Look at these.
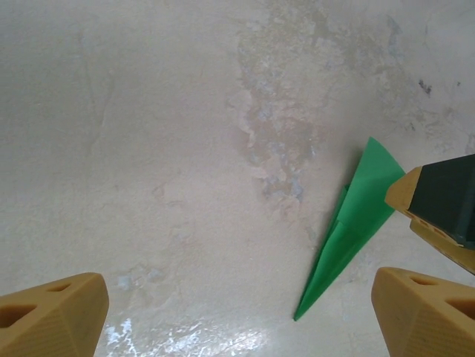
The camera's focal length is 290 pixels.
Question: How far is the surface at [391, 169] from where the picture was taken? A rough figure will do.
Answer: The camera is 31 cm from the surface at [391, 169].

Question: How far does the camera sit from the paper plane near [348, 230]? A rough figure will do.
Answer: 28 cm from the camera.

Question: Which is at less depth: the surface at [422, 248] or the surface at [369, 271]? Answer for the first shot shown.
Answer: the surface at [369, 271]

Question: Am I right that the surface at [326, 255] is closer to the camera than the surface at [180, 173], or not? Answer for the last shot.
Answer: No

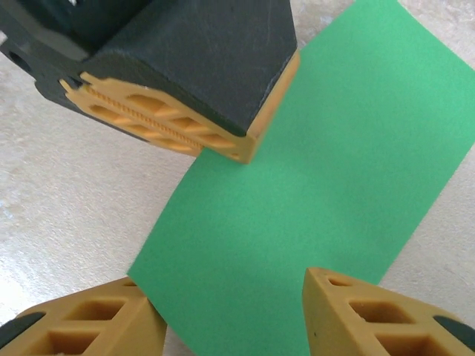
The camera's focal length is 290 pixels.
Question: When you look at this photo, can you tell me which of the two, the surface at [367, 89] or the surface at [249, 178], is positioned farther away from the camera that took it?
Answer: The surface at [367, 89], by depth.

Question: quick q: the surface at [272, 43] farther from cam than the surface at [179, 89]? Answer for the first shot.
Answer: Yes

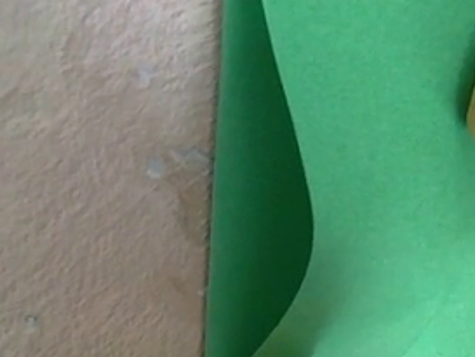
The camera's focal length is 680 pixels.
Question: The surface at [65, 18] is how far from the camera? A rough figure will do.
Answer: The camera is 6 cm from the surface at [65, 18].

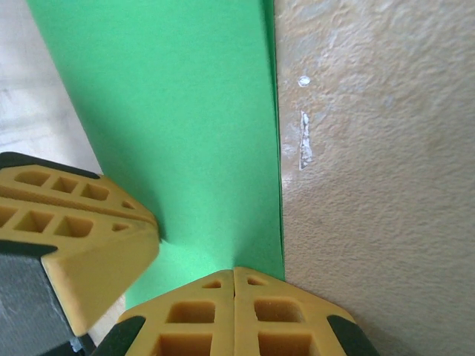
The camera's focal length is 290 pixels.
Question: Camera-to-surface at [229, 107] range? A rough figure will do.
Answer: I'd estimate 7 cm.

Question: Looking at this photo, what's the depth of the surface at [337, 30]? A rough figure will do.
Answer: 5 cm from the camera.

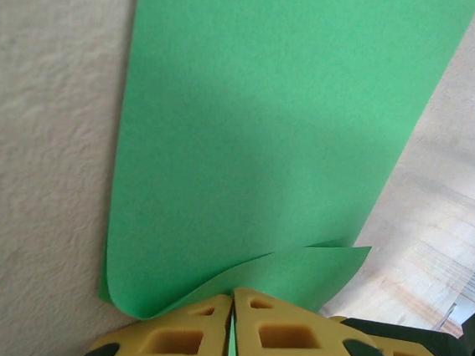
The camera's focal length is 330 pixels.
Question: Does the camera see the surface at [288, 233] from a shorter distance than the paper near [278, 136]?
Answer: No

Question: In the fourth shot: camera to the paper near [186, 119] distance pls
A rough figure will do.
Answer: Close to 8 cm.

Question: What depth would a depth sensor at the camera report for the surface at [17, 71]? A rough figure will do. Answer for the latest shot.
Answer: Approximately 4 cm.

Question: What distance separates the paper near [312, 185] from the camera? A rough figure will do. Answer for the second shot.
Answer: Estimated at 13 cm.

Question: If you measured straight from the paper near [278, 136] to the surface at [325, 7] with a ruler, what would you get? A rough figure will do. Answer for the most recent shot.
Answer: About 3 cm, straight-line.

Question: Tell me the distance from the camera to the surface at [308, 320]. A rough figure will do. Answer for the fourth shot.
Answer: Roughly 6 cm.

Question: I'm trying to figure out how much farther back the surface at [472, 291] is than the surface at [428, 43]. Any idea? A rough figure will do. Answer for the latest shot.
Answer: 48 cm behind.

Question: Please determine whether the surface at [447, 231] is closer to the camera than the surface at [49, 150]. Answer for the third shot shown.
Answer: No

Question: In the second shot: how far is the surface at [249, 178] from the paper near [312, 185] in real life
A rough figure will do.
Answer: Straight line: 3 cm.

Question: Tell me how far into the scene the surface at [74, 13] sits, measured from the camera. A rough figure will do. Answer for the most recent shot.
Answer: About 4 cm.

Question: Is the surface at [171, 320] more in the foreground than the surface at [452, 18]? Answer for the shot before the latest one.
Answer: No

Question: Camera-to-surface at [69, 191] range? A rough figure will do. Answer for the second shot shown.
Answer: About 13 cm from the camera.

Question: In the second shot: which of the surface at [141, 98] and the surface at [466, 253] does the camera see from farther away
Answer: the surface at [466, 253]

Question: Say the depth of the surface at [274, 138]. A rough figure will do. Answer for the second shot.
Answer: Depth: 13 cm.

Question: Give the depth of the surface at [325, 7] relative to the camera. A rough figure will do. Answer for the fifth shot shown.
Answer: Approximately 7 cm.

